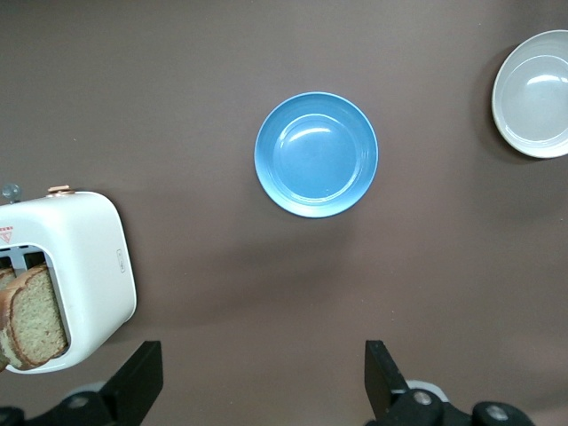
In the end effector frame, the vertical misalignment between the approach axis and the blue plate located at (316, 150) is 14 centimetres up.
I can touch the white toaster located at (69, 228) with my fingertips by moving 27 centimetres left, 2 centimetres up and 28 centimetres forward.
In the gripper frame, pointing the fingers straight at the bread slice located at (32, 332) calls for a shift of 28 centimetres left and 9 centimetres down.
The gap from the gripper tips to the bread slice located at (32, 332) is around 37 centimetres.
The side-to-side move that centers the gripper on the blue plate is 6 centimetres right.
